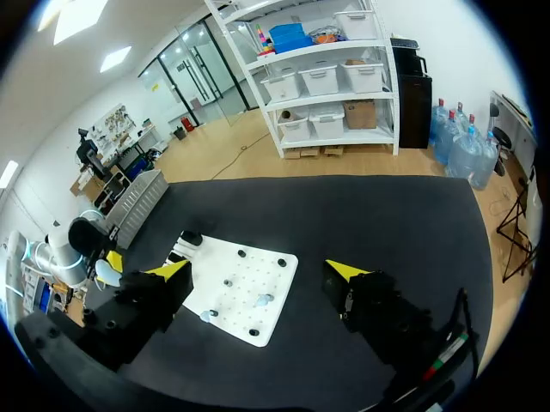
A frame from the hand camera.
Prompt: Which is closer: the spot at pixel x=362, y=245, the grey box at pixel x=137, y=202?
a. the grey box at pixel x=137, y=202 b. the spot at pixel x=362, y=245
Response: b.

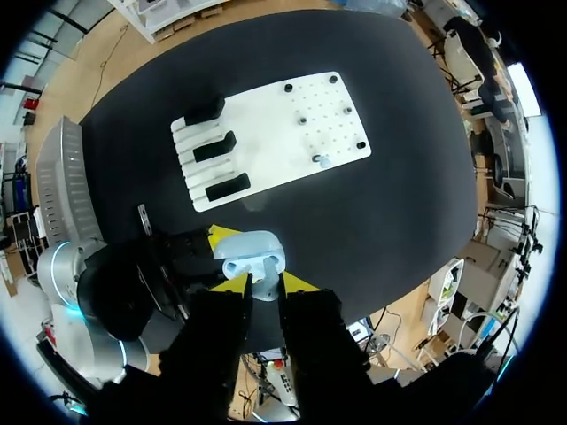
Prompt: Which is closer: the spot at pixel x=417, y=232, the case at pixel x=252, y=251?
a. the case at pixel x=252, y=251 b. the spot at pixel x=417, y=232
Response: a.

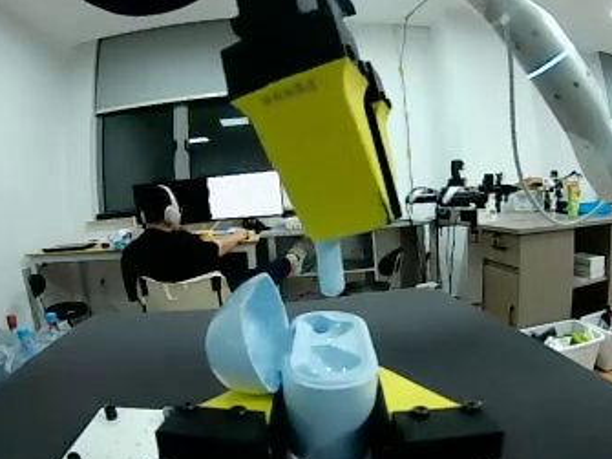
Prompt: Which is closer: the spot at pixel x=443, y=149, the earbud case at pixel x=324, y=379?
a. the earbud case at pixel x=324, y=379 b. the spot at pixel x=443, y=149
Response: a.

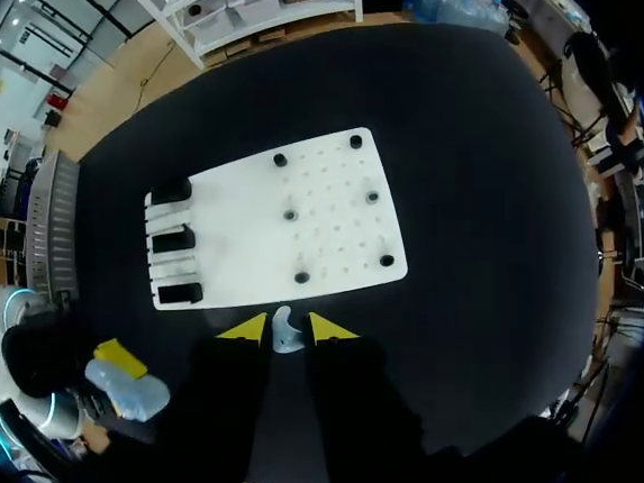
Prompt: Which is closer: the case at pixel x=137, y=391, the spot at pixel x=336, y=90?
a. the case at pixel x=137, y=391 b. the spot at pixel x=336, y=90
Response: a.

